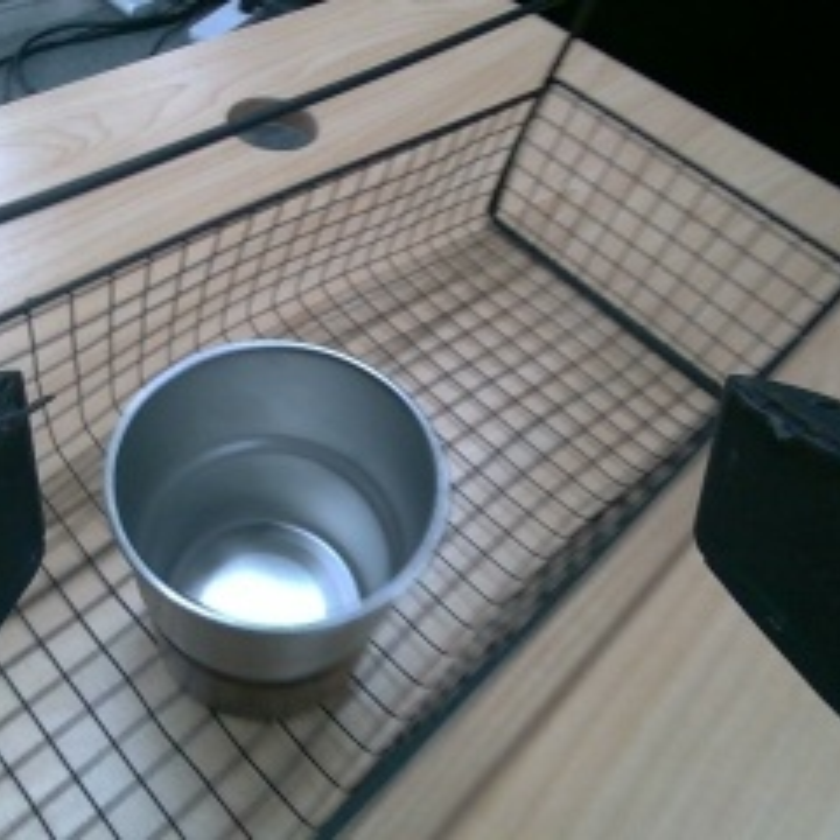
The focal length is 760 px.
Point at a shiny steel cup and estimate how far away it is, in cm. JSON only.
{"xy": [278, 484], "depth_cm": 23.9}
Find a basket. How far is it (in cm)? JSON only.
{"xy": [526, 260], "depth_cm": 36.4}
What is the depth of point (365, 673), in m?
0.234
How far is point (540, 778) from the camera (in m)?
0.224
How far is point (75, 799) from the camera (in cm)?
20.2
